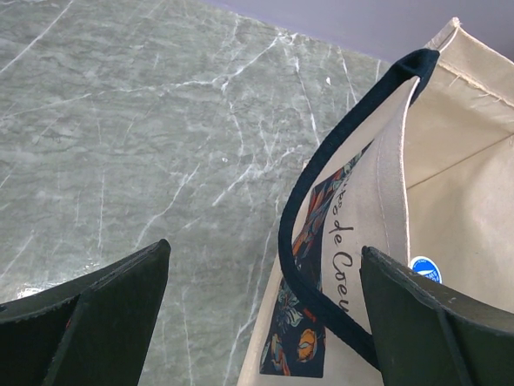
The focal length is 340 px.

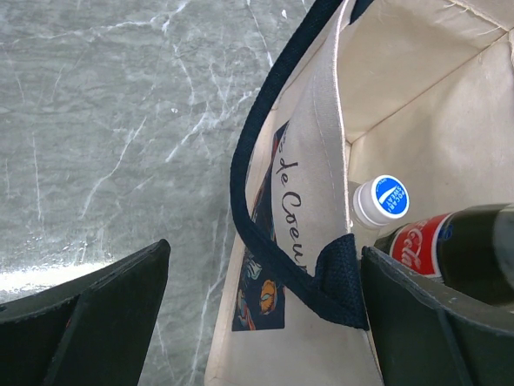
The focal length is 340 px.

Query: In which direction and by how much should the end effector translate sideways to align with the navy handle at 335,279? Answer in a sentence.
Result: In the left-right direction, the navy handle at 335,279 is displaced from the claw by 2.9 cm to the right.
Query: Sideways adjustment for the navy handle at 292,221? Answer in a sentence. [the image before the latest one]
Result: The left/right gap between the gripper fingers and the navy handle at 292,221 measures 1.8 cm to the right.
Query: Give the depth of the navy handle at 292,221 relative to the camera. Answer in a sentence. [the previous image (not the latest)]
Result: Measured from the camera, the navy handle at 292,221 is 28.5 cm away.
